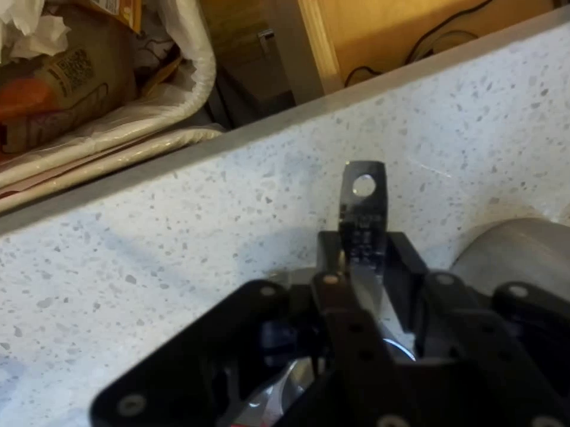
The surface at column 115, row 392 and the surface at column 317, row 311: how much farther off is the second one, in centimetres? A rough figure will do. 3 cm farther.
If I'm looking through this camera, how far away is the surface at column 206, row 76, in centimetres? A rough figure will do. It's 37 cm away.
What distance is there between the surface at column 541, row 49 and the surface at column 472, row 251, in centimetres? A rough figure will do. Around 10 cm, point to point.
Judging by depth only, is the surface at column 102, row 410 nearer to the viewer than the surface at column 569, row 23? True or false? True.
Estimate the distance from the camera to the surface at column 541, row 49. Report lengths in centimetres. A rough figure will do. About 19 cm from the camera.
